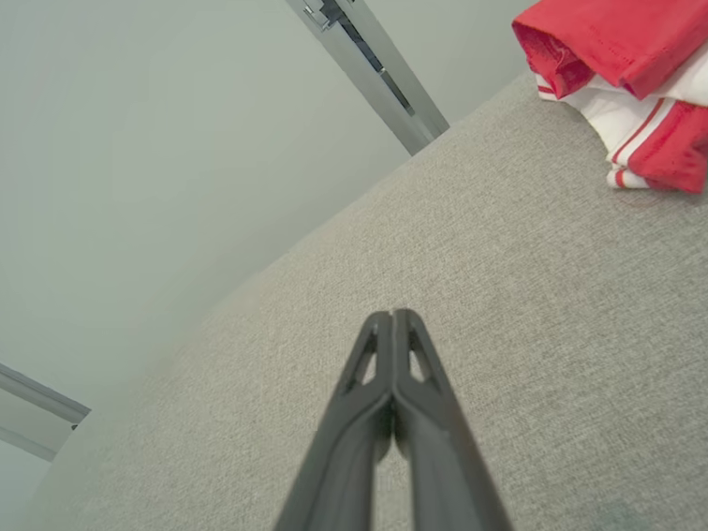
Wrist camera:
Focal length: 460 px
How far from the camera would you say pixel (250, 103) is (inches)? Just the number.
28.0
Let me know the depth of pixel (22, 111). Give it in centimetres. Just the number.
71.2
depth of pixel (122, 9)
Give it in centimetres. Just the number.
63.4
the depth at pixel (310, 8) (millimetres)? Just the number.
641
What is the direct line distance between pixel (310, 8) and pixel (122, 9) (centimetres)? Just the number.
25.1
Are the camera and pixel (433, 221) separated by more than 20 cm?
Yes
